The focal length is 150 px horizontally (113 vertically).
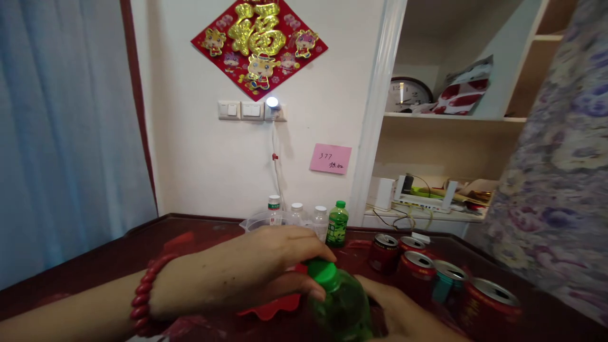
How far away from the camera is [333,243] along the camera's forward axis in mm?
498

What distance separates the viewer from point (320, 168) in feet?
1.908

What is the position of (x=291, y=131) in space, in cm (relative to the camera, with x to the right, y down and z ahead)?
(-2.9, -19.4, 56.0)

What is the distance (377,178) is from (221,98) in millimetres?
740

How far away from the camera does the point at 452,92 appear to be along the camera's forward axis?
27.03 inches

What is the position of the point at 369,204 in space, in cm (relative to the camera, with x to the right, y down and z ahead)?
(32.4, 20.6, 68.2)

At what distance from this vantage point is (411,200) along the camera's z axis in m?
0.744

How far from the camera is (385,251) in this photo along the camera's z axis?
39.1 centimetres

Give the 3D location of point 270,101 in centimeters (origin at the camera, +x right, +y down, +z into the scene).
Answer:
(-9.0, -28.4, 46.7)

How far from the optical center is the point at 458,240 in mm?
582

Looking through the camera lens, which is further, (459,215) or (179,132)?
(459,215)

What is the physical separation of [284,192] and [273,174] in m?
0.113

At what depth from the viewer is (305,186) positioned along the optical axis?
60.4 cm

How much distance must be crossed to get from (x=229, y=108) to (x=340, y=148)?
45.0cm

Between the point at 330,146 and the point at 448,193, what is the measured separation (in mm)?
580

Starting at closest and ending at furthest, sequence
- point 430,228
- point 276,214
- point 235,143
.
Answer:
point 276,214 < point 235,143 < point 430,228

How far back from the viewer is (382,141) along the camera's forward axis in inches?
45.29

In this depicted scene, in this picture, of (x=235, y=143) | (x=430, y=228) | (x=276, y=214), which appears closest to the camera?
(x=276, y=214)

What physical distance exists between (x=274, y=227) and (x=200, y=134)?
0.616m

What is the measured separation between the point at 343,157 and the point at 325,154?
2.76 inches

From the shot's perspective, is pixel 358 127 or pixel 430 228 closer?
pixel 358 127

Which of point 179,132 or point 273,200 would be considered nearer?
point 273,200

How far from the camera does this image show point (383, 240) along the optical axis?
0.407 m
